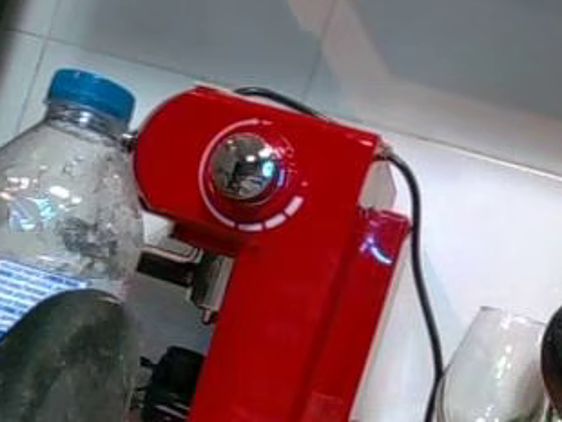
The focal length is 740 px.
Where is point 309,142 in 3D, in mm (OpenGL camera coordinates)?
(18, 45, -488)

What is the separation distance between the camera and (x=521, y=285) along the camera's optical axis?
65.4cm

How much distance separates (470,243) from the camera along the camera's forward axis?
2.198 ft

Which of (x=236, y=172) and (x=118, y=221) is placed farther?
(x=236, y=172)

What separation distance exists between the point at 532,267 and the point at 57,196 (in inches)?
20.05

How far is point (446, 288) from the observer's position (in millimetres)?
666

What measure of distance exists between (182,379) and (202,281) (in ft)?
0.319

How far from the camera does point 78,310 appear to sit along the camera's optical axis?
86mm

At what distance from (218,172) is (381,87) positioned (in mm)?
280

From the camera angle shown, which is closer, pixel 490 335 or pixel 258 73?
pixel 490 335

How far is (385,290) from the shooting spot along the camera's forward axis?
1.668ft

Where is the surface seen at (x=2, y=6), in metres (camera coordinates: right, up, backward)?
(-0.272, 0.199, -0.729)

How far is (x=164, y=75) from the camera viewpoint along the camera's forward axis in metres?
0.761

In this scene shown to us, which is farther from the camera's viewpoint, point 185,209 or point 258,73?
point 258,73

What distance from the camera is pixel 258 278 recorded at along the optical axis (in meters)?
0.484

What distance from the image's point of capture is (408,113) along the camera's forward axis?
704mm

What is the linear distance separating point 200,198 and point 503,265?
0.308 m

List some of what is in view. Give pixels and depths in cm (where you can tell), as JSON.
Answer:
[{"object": "glossy red coffee machine", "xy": [283, 330], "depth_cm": 47.4}, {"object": "wine glass", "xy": [497, 388]}]
